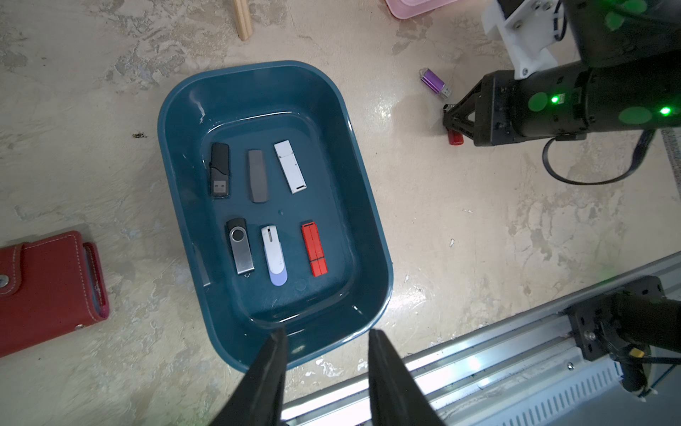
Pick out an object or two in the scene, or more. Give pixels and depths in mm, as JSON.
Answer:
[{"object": "storage box", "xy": [172, 154], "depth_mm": 199}, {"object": "purple flash drive", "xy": [435, 82], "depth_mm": 333}, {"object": "red wallet", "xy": [48, 287], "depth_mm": 198}]

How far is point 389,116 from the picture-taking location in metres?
0.32

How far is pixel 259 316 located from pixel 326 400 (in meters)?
0.11

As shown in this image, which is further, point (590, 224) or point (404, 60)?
point (590, 224)

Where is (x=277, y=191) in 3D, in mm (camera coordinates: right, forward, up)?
(-60, 269, 16)

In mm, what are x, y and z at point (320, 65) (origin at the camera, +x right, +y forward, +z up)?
(-14, 303, 168)

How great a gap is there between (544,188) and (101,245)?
1.875 feet

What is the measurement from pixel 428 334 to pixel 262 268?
0.22m

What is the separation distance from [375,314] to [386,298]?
16 mm

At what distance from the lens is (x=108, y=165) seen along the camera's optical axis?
0.24 meters

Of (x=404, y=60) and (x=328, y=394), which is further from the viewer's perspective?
(x=404, y=60)

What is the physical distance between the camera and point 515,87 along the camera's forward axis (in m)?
0.23

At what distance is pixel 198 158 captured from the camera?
251 millimetres

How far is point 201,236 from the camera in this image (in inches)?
8.50

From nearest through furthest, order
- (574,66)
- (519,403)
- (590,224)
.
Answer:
1. (574,66)
2. (519,403)
3. (590,224)

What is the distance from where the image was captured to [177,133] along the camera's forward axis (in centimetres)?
21.7

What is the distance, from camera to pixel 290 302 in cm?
25.7

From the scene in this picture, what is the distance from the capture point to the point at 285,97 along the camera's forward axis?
10.27 inches
